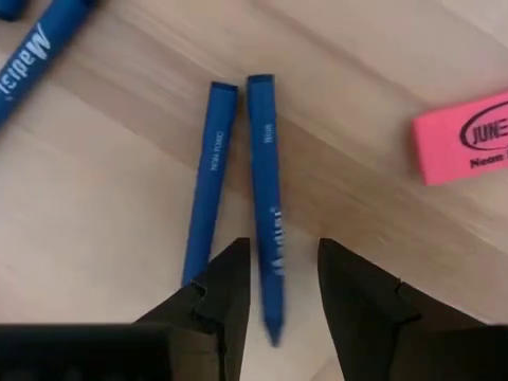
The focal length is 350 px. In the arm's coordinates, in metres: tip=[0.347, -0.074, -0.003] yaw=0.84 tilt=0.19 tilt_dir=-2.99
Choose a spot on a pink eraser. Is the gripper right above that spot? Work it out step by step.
Pink eraser: pixel (485, 135)
Where the gripper would land: (288, 250)
Error right in the image ≈ 0.052 m
Error up in the image ≈ 0.038 m
Image right, in the arm's axes = (cos(yaw), sin(yaw)) = (cos(0.84), sin(0.84)) = (0.667, 0.745)
Image up, in the arm's axes = (-sin(yaw), cos(yaw)) = (-0.745, 0.667)
Move = error right × image right + error up × image up = 0.052 × (0.667, 0.745) + 0.038 × (-0.745, 0.667) = (0.006, 0.064) m
Goal = tip + move = (0.347, -0.074) + (0.006, 0.064) = (0.353, -0.010) m
Distance to move = √(0.006² + 0.064²) = 0.064 m
Lined up (within 0.02 m)? 0.064 ≥ 0.02, so no
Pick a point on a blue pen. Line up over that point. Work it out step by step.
Blue pen: pixel (59, 22)
Where the gripper would land: (288, 250)
Error right in the image ≈ -0.066 m
Error up in the image ≈ 0.067 m
Image right, in the arm's axes = (cos(yaw), sin(yaw)) = (cos(0.84), sin(0.84)) = (0.667, 0.745)
Image up, in the arm's axes = (-sin(yaw), cos(yaw)) = (-0.745, 0.667)
Move = error right × image right + error up × image up = -0.066 × (0.667, 0.745) + 0.067 × (-0.745, 0.667) = (-0.094, -0.004) m
Goal = tip + move = (0.347, -0.074) + (-0.094, -0.004) = (0.253, -0.078) m
Distance to move = √((-0.094)² + (-0.004)²) = 0.094 m
Lined up before moving (within 0.02 m)? 0.094 ≥ 0.02, so no
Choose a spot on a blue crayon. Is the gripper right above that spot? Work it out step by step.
Blue crayon: pixel (221, 109)
Where the gripper would land: (288, 250)
Error right in the image ≈ -0.020 m
Error up in the image ≈ 0.044 m
Image right, in the arm's axes = (cos(yaw), sin(yaw)) = (cos(0.84), sin(0.84)) = (0.667, 0.745)
Image up, in the arm's axes = (-sin(yaw), cos(yaw)) = (-0.745, 0.667)
Move = error right × image right + error up × image up = -0.020 × (0.667, 0.745) + 0.044 × (-0.745, 0.667) = (-0.046, 0.014) m
Goal = tip + move = (0.347, -0.074) + (-0.046, 0.014) = (0.301, -0.060) m
Distance to move = √((-0.046)² + 0.014²) = 0.048 m
Lined up (within 0.02 m)? 0.048 ≥ 0.02, so no
